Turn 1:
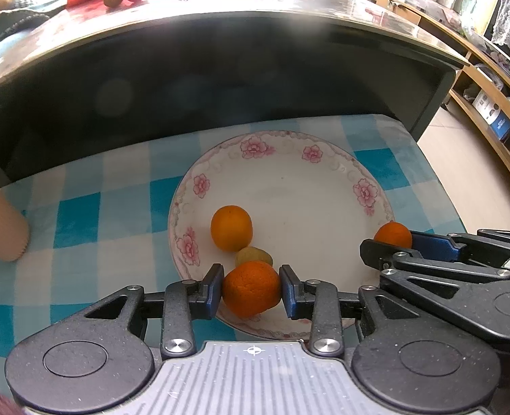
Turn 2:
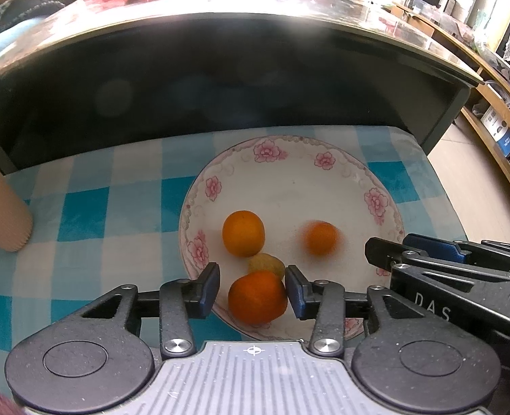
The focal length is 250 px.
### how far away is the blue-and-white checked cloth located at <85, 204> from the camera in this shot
Around 21.3 centimetres

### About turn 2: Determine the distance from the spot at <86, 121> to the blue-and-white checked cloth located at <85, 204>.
Around 8.6 centimetres

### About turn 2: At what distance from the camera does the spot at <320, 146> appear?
Around 23.5 centimetres

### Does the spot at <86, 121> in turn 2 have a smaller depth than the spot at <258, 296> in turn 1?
No

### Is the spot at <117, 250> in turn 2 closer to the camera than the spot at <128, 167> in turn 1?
Yes

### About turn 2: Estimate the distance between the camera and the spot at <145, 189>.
Around 22.9 centimetres

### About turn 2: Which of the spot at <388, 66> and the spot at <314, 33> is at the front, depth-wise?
The spot at <314, 33>

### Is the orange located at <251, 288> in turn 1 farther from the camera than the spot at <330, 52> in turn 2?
No

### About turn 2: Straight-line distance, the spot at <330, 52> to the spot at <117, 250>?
Around 26.2 centimetres

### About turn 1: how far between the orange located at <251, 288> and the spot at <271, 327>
Around 4.7 centimetres

